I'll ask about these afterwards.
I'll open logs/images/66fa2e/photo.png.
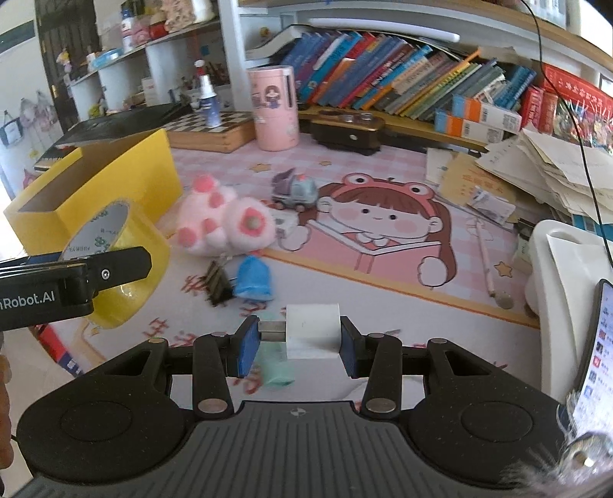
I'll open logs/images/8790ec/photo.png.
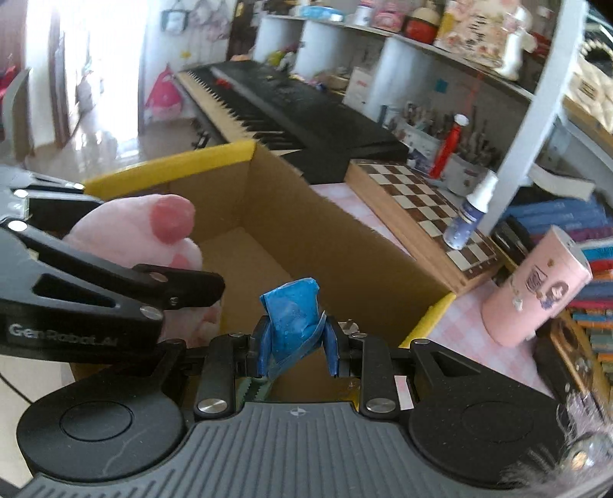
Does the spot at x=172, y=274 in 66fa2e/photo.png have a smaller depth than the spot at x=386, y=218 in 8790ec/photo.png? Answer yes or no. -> Yes.
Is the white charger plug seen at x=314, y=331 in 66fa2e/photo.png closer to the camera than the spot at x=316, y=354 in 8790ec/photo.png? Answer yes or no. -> Yes.
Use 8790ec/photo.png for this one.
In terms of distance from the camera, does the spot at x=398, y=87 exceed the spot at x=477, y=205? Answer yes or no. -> Yes.
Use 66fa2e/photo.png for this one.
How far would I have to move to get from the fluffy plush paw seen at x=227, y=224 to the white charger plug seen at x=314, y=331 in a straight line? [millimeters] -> ~188 mm.
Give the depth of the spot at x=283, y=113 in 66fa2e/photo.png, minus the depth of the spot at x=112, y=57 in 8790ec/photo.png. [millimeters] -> -1148 mm.
